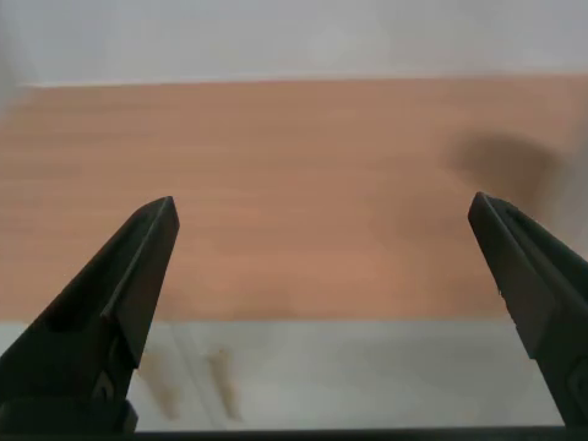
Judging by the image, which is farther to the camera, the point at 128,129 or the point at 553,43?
the point at 553,43

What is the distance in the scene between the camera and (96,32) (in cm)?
76.3

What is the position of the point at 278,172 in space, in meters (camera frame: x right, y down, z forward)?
(-0.020, -0.064, 0.528)

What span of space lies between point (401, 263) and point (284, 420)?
1.162ft

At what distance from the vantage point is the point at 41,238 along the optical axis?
1.465 ft

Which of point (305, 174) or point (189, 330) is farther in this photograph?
point (305, 174)

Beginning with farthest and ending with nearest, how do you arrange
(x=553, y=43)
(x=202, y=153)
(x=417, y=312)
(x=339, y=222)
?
(x=553, y=43) → (x=202, y=153) → (x=339, y=222) → (x=417, y=312)

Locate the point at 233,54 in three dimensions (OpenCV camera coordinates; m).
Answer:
(-0.122, -0.333, 0.795)

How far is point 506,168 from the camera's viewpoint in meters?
0.521

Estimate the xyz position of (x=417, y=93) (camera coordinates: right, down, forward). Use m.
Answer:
(0.222, -0.228, 0.712)

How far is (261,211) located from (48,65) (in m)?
0.652

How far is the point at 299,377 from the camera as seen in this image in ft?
1.605

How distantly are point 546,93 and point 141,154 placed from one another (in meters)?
0.701

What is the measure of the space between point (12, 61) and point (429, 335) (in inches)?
36.05

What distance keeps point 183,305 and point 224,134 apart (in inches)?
12.83

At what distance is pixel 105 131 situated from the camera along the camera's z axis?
63.4cm

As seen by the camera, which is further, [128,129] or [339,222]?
[128,129]

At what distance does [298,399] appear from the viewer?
54.2 cm

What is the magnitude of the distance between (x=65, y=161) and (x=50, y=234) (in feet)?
0.546

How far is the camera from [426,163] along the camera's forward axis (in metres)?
0.534

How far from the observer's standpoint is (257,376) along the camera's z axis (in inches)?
19.07

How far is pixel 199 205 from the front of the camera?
0.479 meters

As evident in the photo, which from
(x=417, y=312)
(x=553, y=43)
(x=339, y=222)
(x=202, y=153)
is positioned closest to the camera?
(x=417, y=312)
